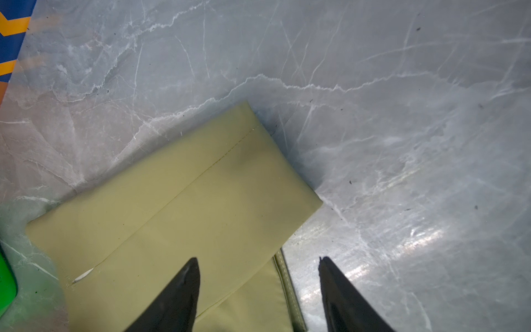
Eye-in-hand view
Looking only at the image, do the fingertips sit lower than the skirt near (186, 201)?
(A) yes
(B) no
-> A
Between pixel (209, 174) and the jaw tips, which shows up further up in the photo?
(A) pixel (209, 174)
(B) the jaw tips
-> A
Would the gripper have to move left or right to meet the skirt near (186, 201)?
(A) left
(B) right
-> A
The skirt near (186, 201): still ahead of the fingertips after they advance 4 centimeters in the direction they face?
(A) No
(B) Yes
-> B
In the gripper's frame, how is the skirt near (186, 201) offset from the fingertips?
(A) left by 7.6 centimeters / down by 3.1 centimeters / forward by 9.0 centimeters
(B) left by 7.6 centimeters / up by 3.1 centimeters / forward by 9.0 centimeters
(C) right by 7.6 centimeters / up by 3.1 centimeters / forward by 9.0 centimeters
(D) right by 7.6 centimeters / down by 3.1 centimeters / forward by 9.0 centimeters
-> A
